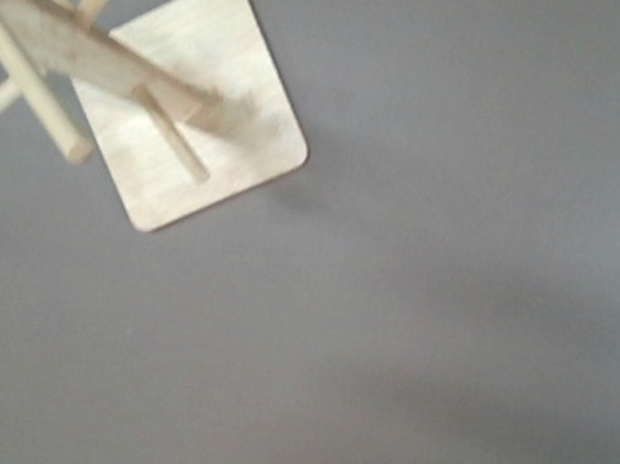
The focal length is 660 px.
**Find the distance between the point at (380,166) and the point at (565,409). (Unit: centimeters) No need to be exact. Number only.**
26

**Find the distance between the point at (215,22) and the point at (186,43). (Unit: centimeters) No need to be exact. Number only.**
3

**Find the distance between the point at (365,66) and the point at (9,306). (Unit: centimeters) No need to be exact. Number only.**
38

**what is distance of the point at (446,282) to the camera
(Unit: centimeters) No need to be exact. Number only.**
54

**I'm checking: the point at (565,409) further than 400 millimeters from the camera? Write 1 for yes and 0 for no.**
1

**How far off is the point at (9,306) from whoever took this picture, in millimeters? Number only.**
584

